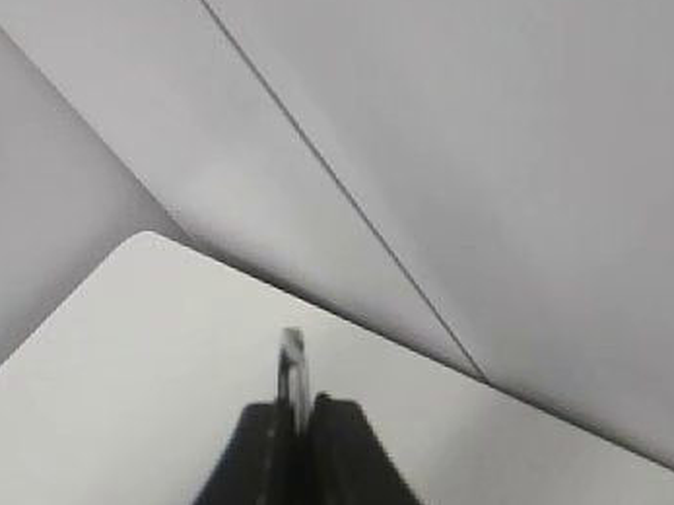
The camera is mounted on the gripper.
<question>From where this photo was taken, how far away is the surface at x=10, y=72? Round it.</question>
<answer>68 cm</answer>
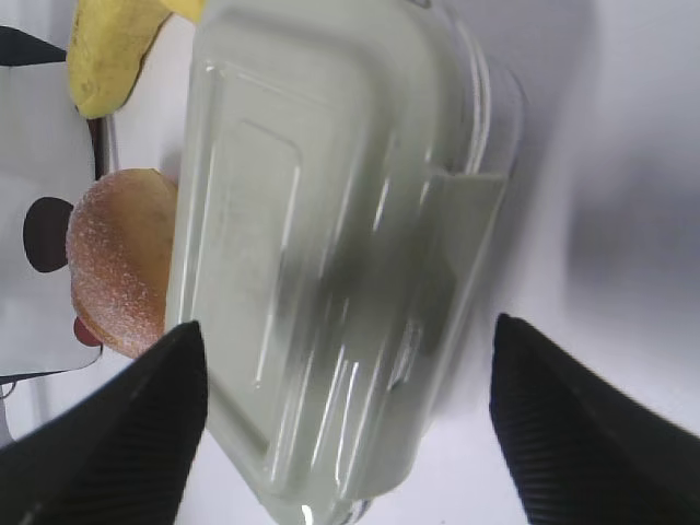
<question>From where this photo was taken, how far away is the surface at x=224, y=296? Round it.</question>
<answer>16 cm</answer>
